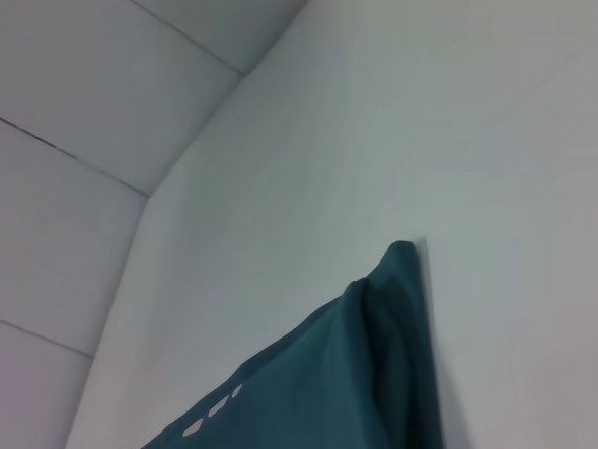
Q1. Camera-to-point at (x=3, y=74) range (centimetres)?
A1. That's 109.8 centimeters.

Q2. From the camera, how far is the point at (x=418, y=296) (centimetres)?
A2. About 36.8 centimeters from the camera.

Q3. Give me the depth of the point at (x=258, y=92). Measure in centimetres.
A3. Somewhere near 95.1 centimeters.

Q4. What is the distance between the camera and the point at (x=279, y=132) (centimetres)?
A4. I'd say 76.6 centimeters.

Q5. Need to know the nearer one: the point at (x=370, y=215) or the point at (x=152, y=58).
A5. The point at (x=370, y=215) is closer.

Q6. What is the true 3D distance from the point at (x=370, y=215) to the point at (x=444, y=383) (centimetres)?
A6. It's about 17.5 centimeters.

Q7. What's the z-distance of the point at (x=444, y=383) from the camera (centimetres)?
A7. 32.1 centimeters or so.

